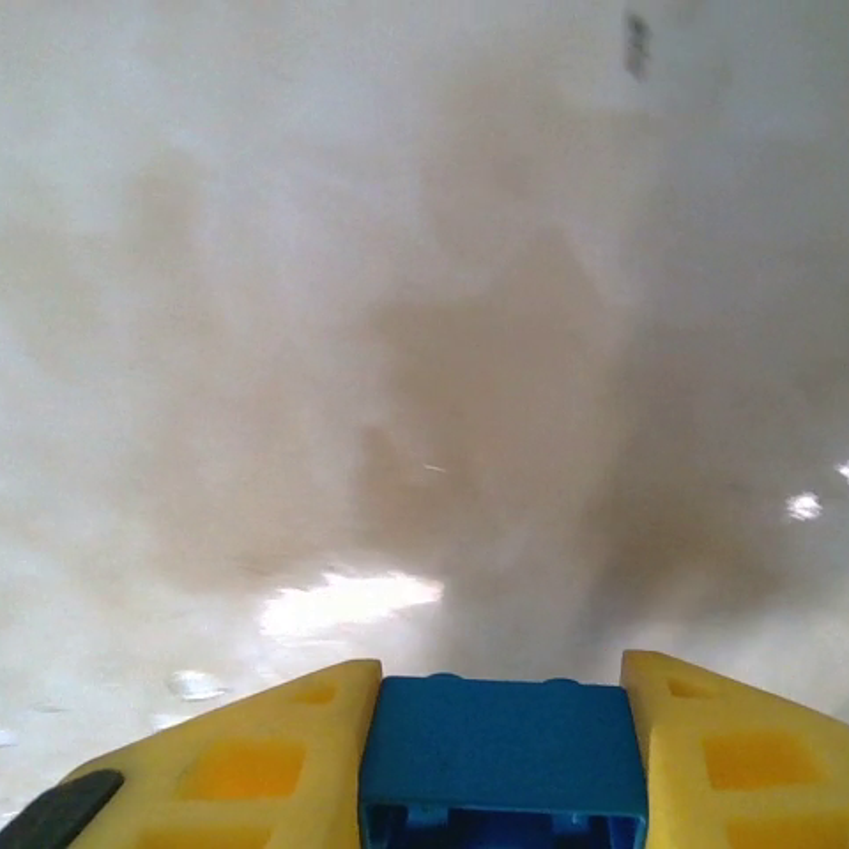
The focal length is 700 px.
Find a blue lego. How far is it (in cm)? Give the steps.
Pixel: (473, 764)
Edges: (363, 761), (641, 761)
Span in the image = 641 - 363 = 278 px
True span: about 2.9 cm
Distance = focal length * true span / span in the image = 700 * 2.9 / 278 = 7.3 cm
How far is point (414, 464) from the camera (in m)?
0.103
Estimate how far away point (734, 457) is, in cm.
9.6
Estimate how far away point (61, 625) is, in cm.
12.2
